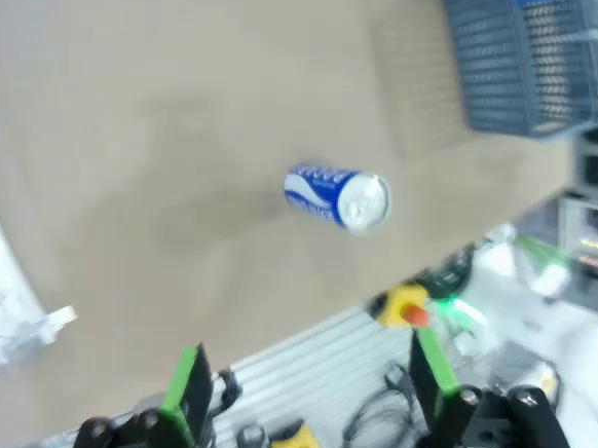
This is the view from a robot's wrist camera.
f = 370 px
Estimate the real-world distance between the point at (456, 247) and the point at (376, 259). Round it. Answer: 15 centimeters
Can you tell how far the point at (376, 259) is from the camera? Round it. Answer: 49 centimeters
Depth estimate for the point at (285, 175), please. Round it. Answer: 41 centimeters
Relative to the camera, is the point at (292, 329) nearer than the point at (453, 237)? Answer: yes
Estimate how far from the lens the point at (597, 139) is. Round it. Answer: 211 centimeters
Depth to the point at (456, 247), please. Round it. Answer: 54 centimeters
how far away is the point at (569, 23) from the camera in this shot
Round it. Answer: 46 centimeters
